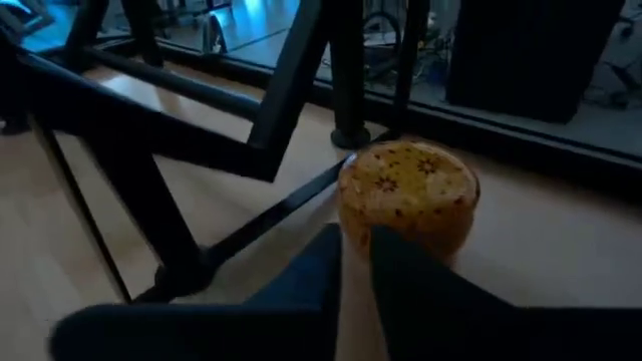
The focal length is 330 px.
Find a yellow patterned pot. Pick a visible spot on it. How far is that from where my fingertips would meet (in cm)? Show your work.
Where the fingertips would meet: pixel (355, 237), depth ≈ 10.9 cm
Yellow patterned pot: pixel (408, 186), depth ≈ 13.6 cm
Forward = object depth - fingertip depth = 13.6 - 10.9 = 2.7 cm
Right of the fingertips ≈ 2.5 cm
Down from the fingertips ≈ -1.7 cm
Total distance = sqrt(forward^2 + right^2 + down^2) = sqrt(2.7^2 + 2.5^2 + (-1.7)^2) = 4.1 cm
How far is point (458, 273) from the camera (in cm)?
15.6
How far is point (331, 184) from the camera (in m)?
0.216
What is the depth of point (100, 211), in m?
0.210
